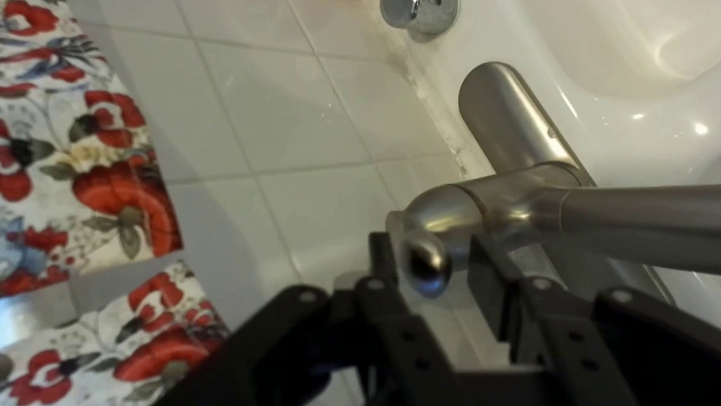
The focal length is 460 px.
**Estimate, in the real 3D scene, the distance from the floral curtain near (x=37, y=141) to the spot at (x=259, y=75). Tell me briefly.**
Best guess: 8.5 inches.

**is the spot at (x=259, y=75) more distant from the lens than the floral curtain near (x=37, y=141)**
yes

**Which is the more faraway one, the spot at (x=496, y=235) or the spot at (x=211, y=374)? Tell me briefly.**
the spot at (x=496, y=235)

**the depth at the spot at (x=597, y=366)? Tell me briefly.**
Roughly 3.5 inches from the viewpoint.

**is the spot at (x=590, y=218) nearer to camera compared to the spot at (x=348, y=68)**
yes

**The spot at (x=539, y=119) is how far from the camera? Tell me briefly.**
15.3 inches.

